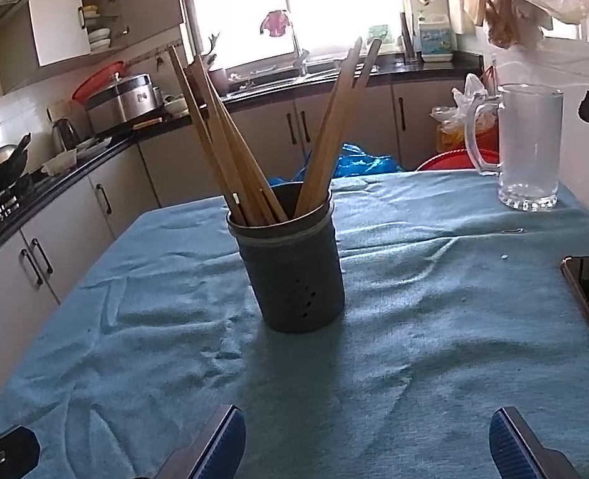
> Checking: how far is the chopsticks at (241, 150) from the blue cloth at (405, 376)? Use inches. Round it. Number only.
8
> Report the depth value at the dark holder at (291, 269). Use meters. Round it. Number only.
0.28
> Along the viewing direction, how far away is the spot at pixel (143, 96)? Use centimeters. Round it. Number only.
158
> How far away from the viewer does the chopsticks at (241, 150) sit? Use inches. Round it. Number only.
12
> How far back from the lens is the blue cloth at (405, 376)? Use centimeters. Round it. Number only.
25
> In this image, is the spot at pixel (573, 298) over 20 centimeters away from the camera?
Yep
